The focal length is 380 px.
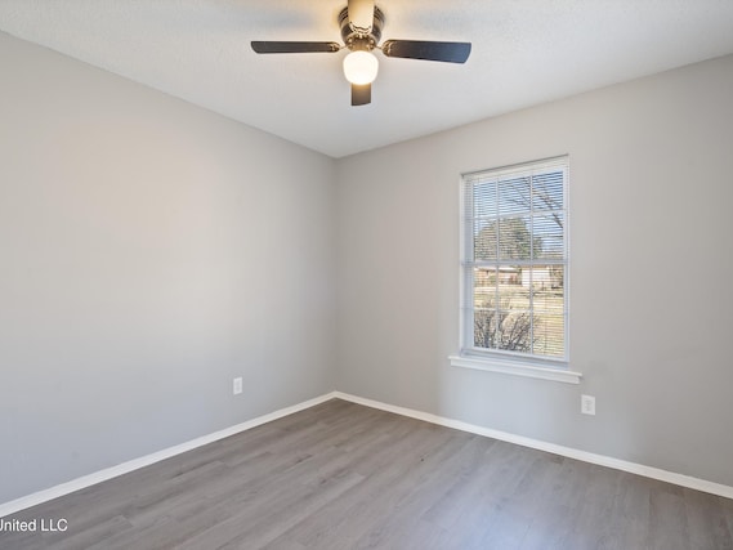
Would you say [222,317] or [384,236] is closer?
[222,317]

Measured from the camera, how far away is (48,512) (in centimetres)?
204

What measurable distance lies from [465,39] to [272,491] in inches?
110

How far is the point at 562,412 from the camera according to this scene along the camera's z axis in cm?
269

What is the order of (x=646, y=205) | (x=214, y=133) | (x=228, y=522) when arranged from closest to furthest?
1. (x=228, y=522)
2. (x=646, y=205)
3. (x=214, y=133)

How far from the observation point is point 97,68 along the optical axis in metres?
2.37

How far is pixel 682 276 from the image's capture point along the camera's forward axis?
229 cm

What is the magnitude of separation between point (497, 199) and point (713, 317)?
5.14ft

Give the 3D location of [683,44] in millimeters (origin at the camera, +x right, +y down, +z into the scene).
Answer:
(1754, -1276, 2084)

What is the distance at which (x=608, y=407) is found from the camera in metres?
2.51

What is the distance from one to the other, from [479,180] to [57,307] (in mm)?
3084

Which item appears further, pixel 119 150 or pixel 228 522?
pixel 119 150

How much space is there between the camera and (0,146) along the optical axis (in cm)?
202

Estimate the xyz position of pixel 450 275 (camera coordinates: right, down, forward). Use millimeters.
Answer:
(723, -1, 3256)

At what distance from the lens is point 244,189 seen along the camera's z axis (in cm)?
321

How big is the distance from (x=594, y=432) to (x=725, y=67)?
236 centimetres

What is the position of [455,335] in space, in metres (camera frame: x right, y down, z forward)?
(0.76, 0.52, 3.23)

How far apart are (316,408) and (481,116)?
2.99 metres

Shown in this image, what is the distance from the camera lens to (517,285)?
9.78ft

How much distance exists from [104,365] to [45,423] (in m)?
0.40

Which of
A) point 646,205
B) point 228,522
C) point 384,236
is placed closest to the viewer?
point 228,522

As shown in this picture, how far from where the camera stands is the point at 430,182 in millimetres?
3372

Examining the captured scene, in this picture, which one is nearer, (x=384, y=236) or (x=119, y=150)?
(x=119, y=150)
